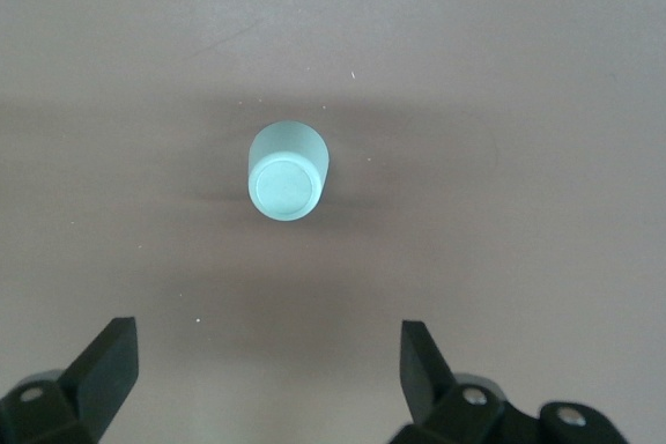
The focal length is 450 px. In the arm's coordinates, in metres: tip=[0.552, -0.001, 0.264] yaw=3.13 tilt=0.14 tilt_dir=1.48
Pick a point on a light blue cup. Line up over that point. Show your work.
Light blue cup: at (289, 154)
Where the gripper would land: (289, 186)
Error right in the picture ≈ 0.001 m
Error up in the picture ≈ 0.024 m
Picture right, in the arm's axes = (cos(yaw), sin(yaw)) = (cos(3.13), sin(3.13)) = (-1.000, 0.012)
Picture up, in the arm's axes = (-sin(yaw), cos(yaw)) = (-0.012, -1.000)
Move = error right × picture right + error up × picture up = 0.001 × (-1.000, 0.012) + 0.024 × (-0.012, -1.000) = (-0.001, -0.024) m
New position = tip + move = (0.552, -0.001) + (-0.001, -0.024) = (0.551, -0.025) m
Length of the move = √((-0.001)² + (-0.024)²) = 0.024 m
Already lined up (within 0.02 m)? 0.024 ≥ 0.02, so no
